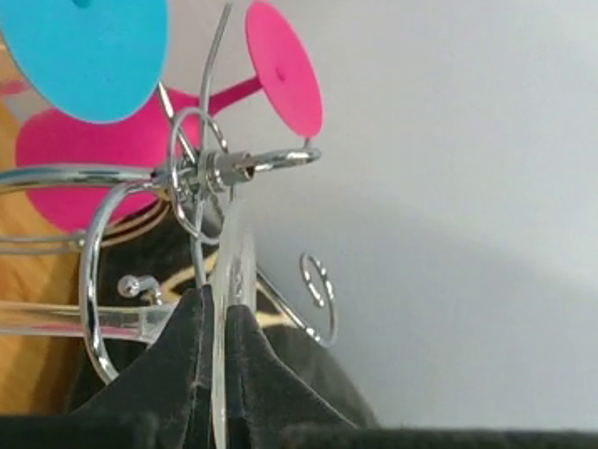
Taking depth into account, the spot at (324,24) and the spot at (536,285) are thirty-seven centimetres apart.
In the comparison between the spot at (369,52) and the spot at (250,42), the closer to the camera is the spot at (250,42).
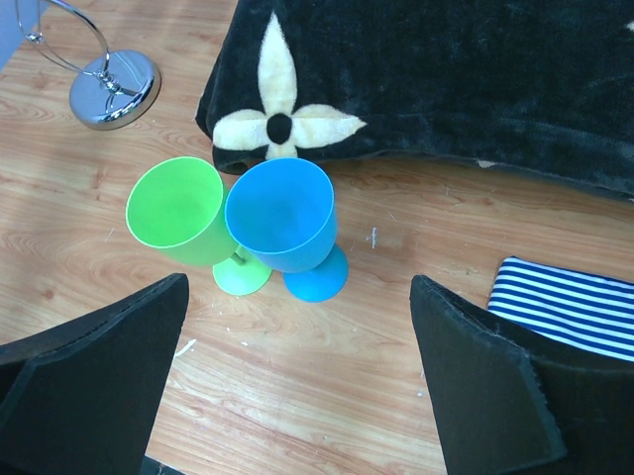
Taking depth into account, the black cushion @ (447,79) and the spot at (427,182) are seventeen centimetres apart.
